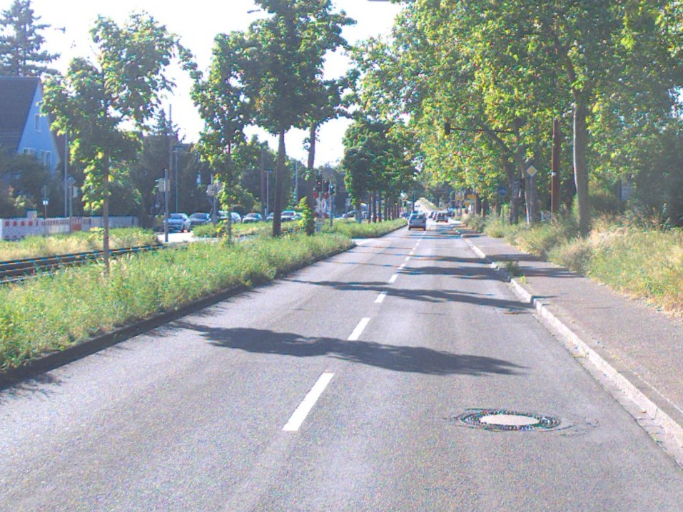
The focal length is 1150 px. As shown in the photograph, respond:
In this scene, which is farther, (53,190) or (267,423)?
(53,190)

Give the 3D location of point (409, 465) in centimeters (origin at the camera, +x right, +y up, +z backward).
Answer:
(42, -122, -709)

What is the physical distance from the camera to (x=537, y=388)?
33.9ft

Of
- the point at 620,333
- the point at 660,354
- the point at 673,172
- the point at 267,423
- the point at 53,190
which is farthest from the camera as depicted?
the point at 53,190

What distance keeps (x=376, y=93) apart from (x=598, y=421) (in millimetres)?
51110

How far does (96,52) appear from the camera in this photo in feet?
61.0

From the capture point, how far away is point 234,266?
2307cm

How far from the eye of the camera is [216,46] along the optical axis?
28.8 meters

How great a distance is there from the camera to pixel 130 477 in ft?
22.3

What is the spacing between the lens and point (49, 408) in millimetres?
9345

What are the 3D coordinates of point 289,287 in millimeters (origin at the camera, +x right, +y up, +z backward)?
(-1064, -608, -24063)

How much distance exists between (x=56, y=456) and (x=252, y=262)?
57.9 feet

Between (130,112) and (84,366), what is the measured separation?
713 centimetres

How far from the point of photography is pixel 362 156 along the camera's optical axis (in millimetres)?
78121

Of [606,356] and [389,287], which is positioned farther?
[389,287]

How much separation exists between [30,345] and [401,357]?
3.78 m

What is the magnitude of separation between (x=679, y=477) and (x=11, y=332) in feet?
23.2

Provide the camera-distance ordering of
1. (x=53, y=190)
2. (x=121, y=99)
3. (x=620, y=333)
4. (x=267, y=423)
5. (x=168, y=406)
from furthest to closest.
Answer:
1. (x=53, y=190)
2. (x=121, y=99)
3. (x=620, y=333)
4. (x=168, y=406)
5. (x=267, y=423)

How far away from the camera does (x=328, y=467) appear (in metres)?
7.07

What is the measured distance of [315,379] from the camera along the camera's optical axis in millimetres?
10877

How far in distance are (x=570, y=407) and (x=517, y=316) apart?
847 centimetres

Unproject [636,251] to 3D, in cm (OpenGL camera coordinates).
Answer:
(563, 8, -2165)

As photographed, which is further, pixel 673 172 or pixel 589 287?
pixel 673 172
